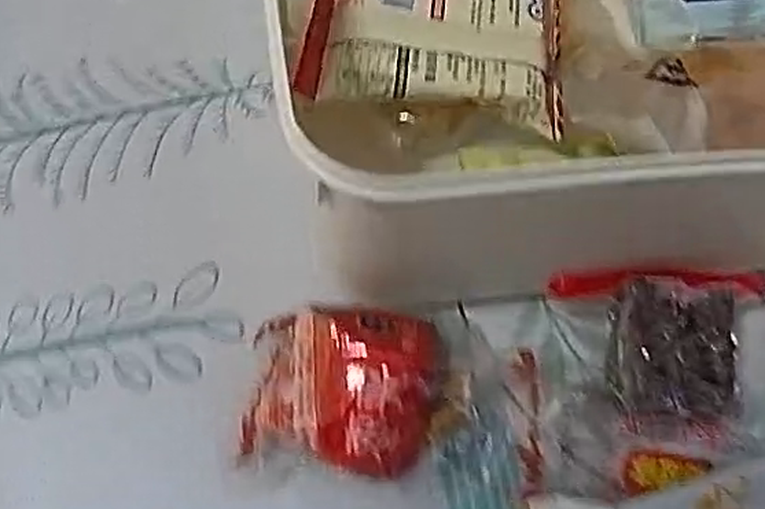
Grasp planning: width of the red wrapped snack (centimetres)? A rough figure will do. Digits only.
6

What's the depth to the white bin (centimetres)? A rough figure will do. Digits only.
21

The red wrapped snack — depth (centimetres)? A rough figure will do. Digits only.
22

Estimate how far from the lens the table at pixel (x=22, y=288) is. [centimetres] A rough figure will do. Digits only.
26

